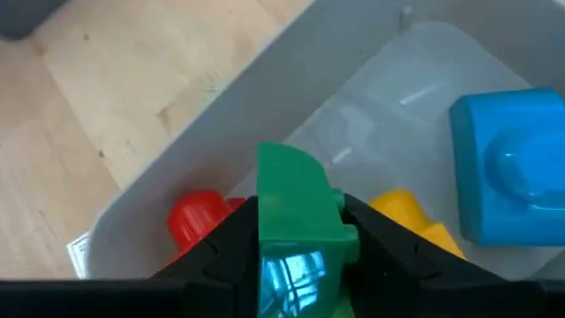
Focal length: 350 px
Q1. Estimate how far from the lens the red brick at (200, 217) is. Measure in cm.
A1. About 13.4 centimeters from the camera.

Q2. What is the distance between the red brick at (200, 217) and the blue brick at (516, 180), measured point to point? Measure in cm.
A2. Roughly 11.4 centimeters in a straight line.

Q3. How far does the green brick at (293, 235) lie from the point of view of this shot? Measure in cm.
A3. The camera is 7.5 centimeters from the green brick at (293, 235).

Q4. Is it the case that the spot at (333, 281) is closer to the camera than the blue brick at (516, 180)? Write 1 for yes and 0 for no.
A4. 1

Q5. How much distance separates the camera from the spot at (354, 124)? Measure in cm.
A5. It's 18.1 centimeters away.

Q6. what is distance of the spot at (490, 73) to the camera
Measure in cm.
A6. I'd estimate 16.7 centimeters.

